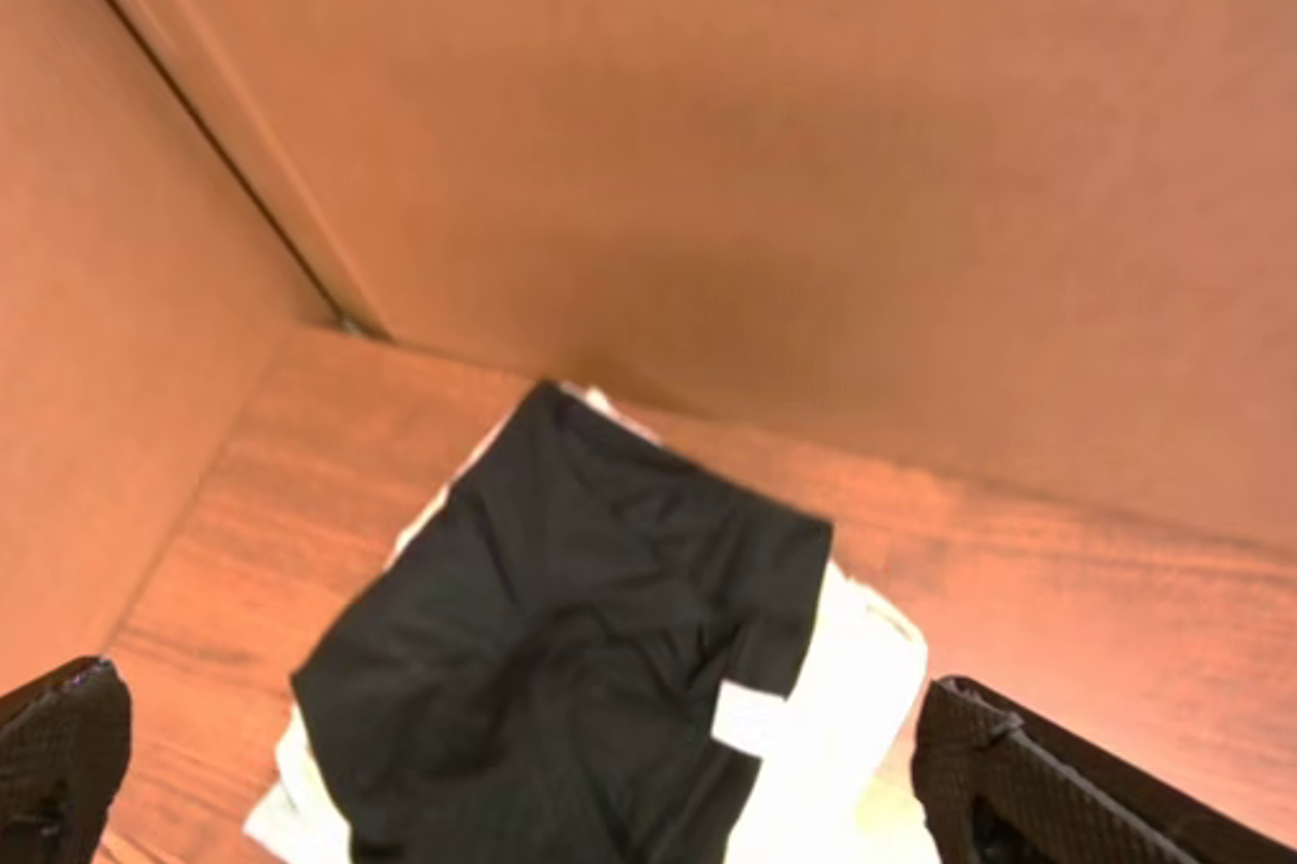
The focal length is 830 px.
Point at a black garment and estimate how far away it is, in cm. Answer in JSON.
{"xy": [602, 587], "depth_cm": 42.8}
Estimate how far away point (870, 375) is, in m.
0.457
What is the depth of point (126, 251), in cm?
49.8
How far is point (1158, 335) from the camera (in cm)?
35.4
